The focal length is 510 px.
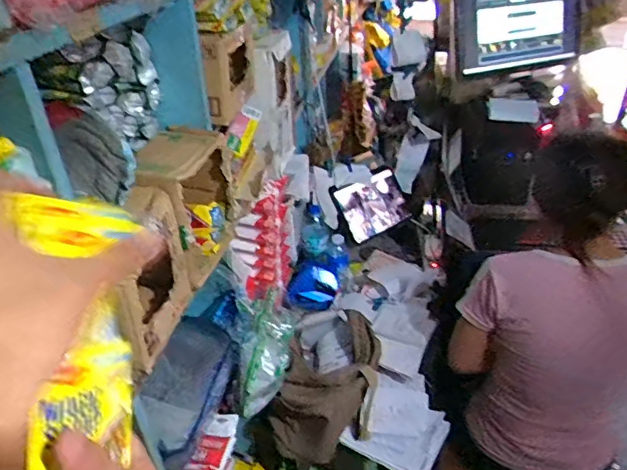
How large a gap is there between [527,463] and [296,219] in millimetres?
772

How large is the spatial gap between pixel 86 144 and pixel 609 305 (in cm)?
91.3

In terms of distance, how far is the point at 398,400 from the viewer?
3.706 ft

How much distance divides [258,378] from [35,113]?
0.609 m

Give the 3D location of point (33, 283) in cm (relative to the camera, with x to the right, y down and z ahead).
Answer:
(-14.3, 2.5, 26.2)

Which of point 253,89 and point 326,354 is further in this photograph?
point 326,354

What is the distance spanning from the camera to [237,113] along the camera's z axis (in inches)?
33.37

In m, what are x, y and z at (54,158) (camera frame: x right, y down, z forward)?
(-0.235, -0.069, 0.464)

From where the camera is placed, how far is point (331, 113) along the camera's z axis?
80.09 inches

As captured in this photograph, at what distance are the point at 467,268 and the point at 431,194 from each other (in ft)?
1.502

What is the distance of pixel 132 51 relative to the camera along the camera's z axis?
0.693 metres

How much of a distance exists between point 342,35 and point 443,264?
0.970 m

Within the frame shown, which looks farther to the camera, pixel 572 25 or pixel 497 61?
pixel 572 25

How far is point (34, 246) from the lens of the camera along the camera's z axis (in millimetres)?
271

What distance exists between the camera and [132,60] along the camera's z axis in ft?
2.281

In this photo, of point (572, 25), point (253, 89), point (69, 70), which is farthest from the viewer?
point (572, 25)

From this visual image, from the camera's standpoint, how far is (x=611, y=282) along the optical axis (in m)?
0.924

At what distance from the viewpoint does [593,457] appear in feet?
3.524

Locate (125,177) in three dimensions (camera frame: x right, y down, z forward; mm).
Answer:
(-229, -71, 626)

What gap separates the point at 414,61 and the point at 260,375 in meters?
0.984

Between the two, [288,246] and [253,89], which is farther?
[288,246]

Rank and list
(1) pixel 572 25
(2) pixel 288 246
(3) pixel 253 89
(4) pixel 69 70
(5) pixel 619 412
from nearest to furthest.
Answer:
(4) pixel 69 70 → (3) pixel 253 89 → (5) pixel 619 412 → (2) pixel 288 246 → (1) pixel 572 25

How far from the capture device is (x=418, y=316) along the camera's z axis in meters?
1.313
